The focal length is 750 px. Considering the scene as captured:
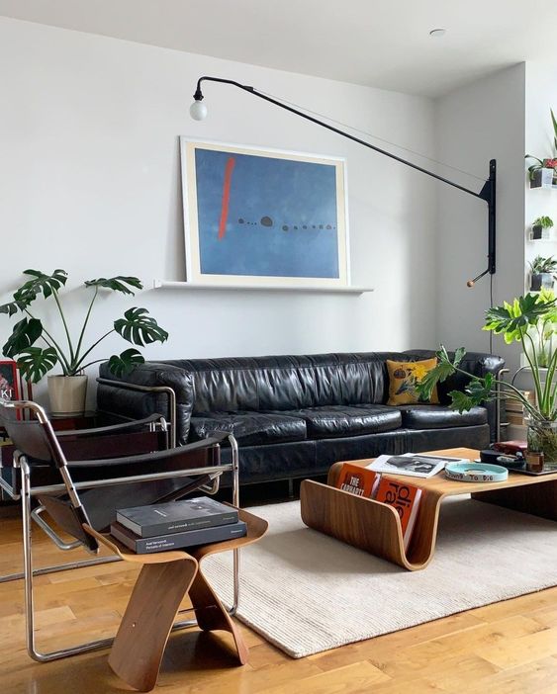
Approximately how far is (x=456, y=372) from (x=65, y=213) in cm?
279

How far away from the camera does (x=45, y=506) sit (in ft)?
7.92

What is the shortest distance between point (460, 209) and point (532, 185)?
2.20ft

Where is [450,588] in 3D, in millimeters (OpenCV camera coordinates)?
(636, 894, 2770)

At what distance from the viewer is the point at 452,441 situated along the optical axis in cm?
474

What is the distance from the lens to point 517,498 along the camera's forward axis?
3.84 m

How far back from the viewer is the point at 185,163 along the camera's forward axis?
493 centimetres

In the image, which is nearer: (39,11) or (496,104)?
(39,11)

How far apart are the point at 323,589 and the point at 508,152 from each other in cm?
386

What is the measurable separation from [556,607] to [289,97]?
3.95 m

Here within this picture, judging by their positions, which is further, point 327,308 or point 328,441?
point 327,308

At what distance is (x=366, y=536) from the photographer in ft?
10.3

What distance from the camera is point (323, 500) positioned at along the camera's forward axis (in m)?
3.41

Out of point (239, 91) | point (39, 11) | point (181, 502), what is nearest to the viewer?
point (181, 502)

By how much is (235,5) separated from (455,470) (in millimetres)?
2864

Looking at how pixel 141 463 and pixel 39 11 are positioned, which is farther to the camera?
pixel 39 11

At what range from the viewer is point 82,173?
15.2 feet

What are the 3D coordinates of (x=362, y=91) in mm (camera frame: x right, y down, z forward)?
(640, -1946, 5699)

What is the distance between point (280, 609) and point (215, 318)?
9.11 ft

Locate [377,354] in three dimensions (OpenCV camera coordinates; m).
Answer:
(0.71, 0.05, 5.41)

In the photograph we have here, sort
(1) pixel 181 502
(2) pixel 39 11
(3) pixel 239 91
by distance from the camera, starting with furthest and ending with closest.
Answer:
1. (3) pixel 239 91
2. (2) pixel 39 11
3. (1) pixel 181 502

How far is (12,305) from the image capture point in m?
4.12

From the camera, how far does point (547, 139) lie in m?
5.41
